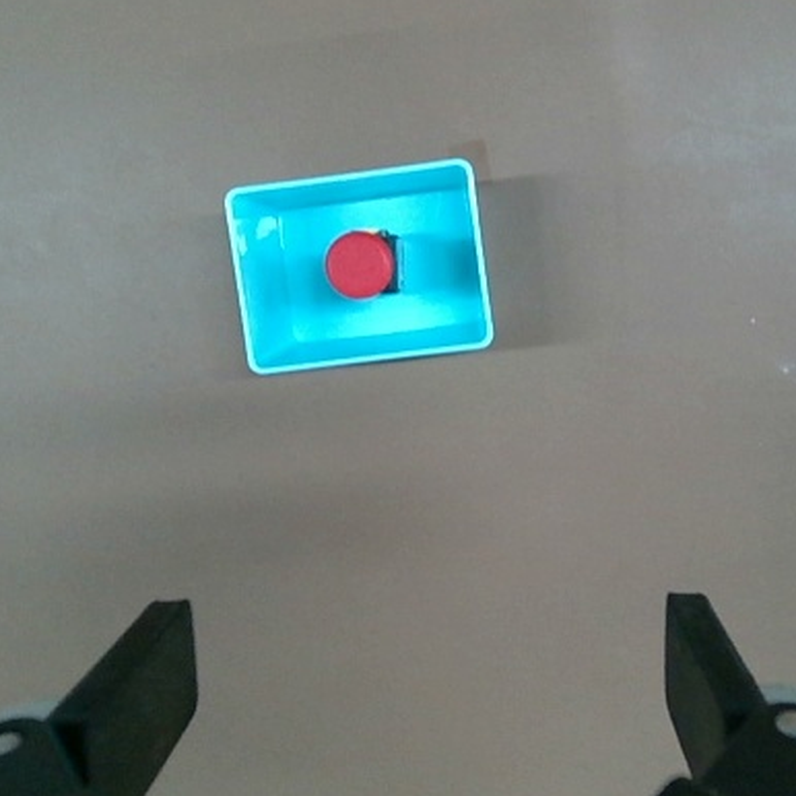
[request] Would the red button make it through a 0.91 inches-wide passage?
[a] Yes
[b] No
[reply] b
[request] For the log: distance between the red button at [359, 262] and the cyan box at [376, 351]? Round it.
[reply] 2 inches
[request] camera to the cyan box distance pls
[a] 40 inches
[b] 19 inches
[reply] b
